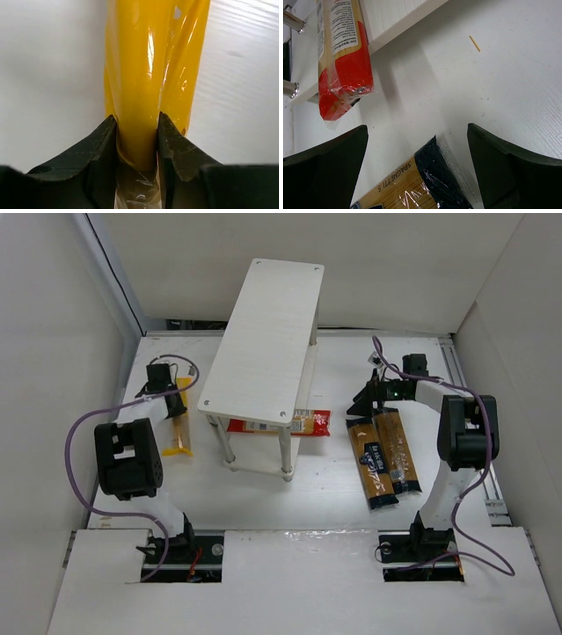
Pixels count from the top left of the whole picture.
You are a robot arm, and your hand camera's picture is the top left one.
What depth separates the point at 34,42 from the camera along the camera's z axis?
170 mm

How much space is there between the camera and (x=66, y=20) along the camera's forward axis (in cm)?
16.5

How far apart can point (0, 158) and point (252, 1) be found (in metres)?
0.21

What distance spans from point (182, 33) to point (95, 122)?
0.09 m

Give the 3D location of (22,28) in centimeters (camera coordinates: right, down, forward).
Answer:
(-7.6, -4.9, 16.8)

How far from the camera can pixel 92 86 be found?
0.582 feet

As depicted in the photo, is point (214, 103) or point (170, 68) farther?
point (214, 103)

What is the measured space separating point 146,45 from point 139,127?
0.121 ft

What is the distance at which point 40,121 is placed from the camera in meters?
0.19

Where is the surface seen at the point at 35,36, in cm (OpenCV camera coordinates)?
(-6.8, -4.5, 16.9)

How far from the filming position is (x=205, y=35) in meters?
0.17

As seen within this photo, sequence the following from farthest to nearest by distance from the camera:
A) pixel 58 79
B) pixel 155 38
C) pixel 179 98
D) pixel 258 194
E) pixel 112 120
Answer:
pixel 58 79, pixel 179 98, pixel 112 120, pixel 155 38, pixel 258 194

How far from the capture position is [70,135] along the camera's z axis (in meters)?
0.19

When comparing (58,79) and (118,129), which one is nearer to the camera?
(118,129)

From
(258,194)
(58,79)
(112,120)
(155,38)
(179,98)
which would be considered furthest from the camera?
(58,79)

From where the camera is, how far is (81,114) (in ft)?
0.60

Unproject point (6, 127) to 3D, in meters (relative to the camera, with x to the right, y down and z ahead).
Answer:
(-0.095, 0.017, 0.188)

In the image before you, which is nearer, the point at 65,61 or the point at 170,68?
the point at 170,68

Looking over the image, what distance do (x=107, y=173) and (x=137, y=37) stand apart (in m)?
0.06

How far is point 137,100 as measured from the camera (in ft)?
0.38

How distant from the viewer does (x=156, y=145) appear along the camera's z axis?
12.6cm

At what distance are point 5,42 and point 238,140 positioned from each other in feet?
0.57

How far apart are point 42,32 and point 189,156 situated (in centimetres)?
13.2
